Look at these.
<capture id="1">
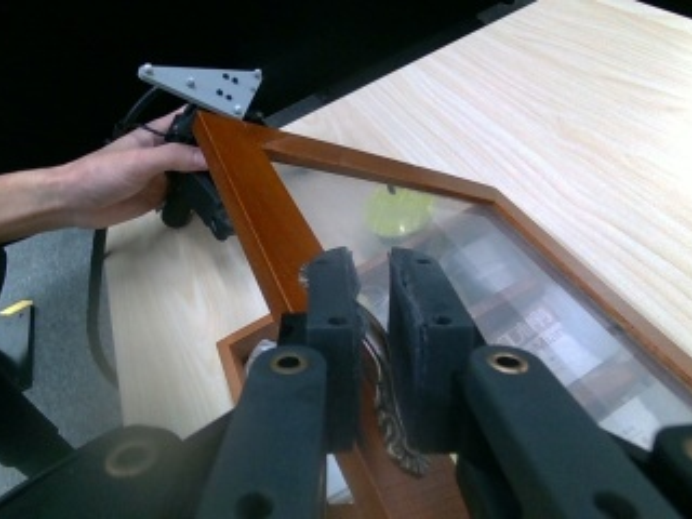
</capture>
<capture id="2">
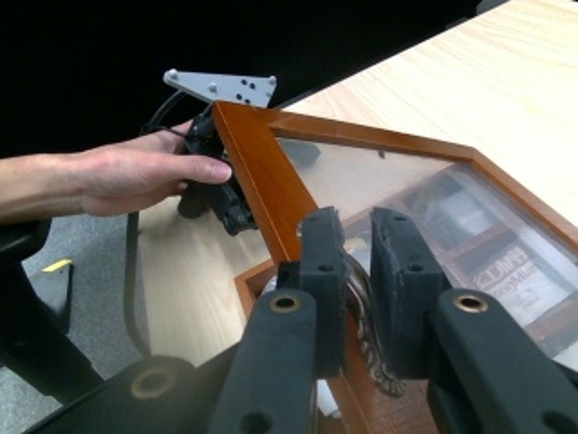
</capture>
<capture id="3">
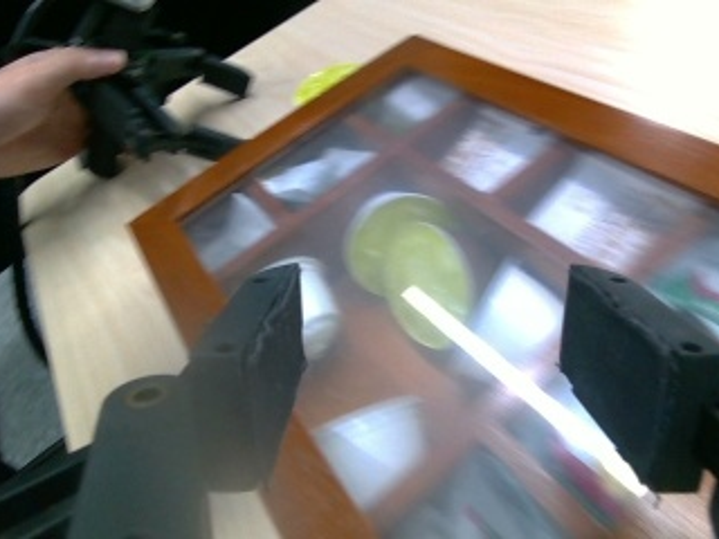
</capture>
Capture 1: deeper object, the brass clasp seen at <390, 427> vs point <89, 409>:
point <89, 409>
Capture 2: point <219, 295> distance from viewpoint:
13.6 in
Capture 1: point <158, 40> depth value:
31.0 in
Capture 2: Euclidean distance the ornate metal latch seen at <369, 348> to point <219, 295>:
10.5 in
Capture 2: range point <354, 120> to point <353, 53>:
24.5 in
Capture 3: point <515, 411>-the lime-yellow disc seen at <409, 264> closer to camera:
point <515, 411>
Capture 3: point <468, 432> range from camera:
5.9 in
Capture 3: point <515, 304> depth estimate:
6.7 in
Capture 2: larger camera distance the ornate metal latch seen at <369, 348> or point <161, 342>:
point <161, 342>
